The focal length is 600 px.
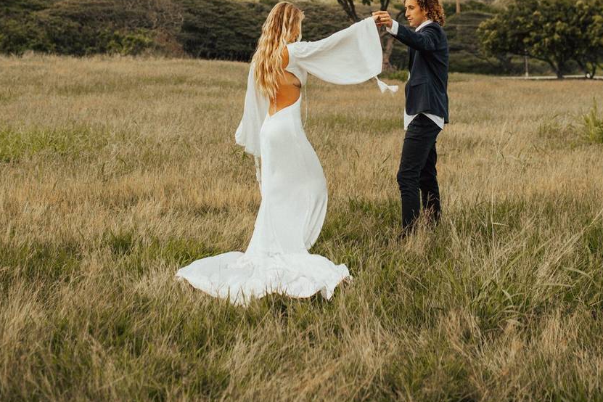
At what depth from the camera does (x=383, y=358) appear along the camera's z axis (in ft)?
9.95

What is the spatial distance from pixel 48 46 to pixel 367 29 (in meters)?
31.5

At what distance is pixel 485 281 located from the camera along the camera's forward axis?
12.4 feet

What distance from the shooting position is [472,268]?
4.09 metres

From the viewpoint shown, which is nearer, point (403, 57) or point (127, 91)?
point (127, 91)

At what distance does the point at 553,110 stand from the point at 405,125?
476 inches

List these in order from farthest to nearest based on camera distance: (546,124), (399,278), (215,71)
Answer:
1. (215,71)
2. (546,124)
3. (399,278)

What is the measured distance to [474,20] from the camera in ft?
222

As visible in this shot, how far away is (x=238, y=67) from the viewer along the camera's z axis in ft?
94.4

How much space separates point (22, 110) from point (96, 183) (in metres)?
7.70

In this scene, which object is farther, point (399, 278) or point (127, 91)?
point (127, 91)

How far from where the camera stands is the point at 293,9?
4.83 meters

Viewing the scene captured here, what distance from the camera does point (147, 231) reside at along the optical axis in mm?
5161

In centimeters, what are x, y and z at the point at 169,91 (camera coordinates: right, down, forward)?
(-407, -336, 1859)

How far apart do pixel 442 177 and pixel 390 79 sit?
71.6 feet

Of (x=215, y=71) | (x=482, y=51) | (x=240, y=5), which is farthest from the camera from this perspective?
(x=482, y=51)

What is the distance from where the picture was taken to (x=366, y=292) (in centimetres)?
391

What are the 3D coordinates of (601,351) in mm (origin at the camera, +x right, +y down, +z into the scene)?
(1540, 773, 3090)

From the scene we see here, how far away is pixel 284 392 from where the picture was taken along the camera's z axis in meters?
2.70

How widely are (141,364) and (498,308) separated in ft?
6.85

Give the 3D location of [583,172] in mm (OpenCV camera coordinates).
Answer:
(3638, -369, 7713)

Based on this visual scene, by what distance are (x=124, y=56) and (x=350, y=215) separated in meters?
25.2

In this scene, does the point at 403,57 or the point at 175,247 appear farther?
the point at 403,57
